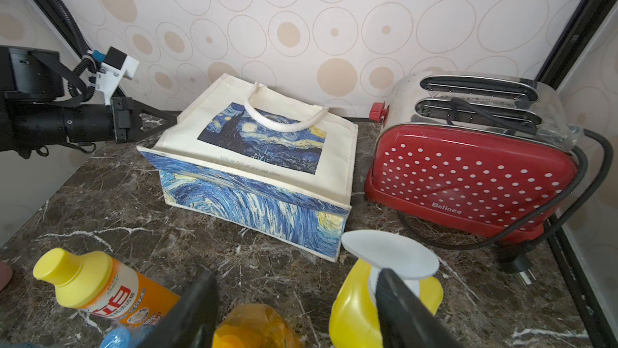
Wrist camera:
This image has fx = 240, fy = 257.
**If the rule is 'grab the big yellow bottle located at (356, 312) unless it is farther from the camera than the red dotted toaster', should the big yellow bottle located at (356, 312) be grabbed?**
yes

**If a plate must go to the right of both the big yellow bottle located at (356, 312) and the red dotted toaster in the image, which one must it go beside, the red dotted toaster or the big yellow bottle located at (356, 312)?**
the red dotted toaster

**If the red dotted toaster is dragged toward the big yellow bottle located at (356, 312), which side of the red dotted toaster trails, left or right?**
right

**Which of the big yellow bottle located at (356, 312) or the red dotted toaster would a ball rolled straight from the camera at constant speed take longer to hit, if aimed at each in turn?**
the red dotted toaster

